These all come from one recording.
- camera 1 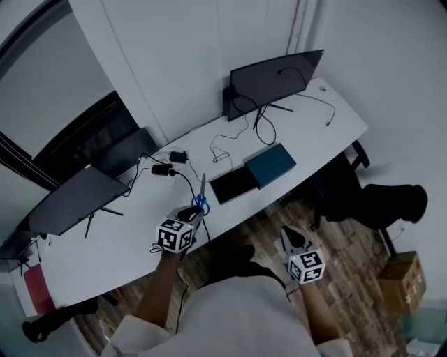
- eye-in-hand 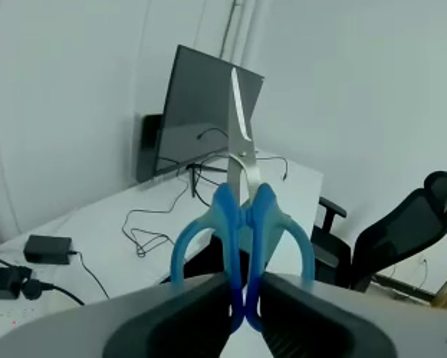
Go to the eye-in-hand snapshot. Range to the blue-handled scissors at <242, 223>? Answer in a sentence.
It's about 0.113 metres away.
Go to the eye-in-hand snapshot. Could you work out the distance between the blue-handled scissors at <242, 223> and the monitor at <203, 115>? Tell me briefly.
Approximately 0.636 metres.
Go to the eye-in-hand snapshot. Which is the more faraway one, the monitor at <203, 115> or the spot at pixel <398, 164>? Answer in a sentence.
The spot at pixel <398, 164>, it's more distant.
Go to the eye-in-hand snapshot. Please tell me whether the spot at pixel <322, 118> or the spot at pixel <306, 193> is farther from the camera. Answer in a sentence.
The spot at pixel <322, 118> lies farther out.
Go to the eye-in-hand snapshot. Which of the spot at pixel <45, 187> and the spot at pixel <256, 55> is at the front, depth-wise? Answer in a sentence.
The closer one is the spot at pixel <45, 187>.
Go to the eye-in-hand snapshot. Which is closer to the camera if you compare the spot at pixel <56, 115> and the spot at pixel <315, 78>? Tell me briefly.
Looks like the spot at pixel <56, 115>.
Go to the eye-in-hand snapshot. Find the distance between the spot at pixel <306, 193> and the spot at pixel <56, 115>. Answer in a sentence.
It comes to 1.025 metres.
